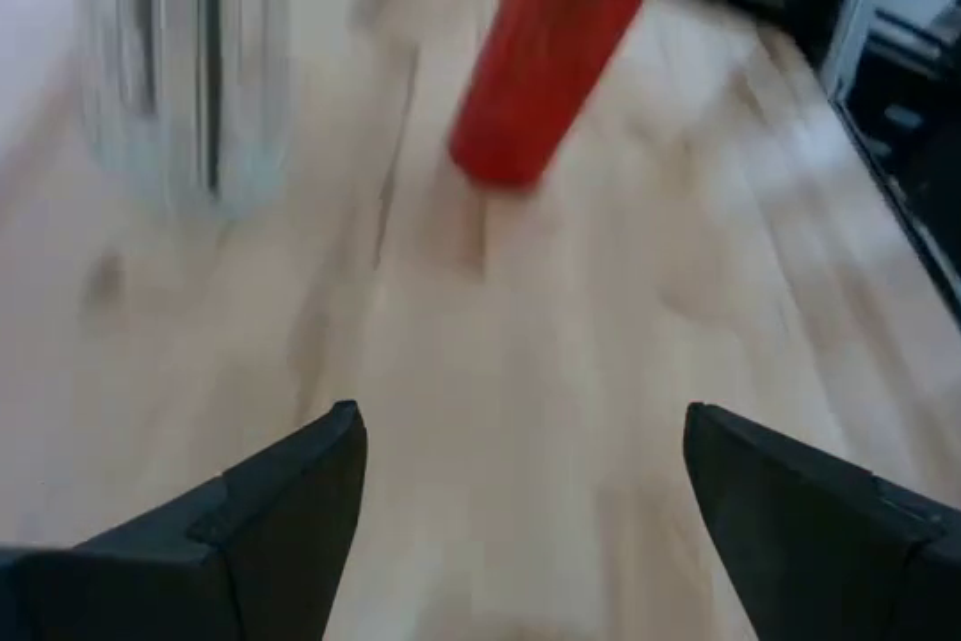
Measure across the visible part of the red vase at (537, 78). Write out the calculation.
True span ≈ 4.8 cm
Endpoints: (484, 48), (582, 104)
Apparent span = sqrt((582 - 484)^2 + (104 - 48)^2) = 113 px
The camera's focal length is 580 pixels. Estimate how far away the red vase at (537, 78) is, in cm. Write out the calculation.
Depth = focal length * true span / apparent span = 580 * 4.8 / 113 = 24.6 cm
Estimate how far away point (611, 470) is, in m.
0.21
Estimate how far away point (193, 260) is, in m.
0.20
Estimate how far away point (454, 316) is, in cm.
22.3
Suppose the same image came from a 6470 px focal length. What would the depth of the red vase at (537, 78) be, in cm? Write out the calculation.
Depth = focal length * true span / apparent span = 6470 * 4.8 / 113 = 274.8 cm
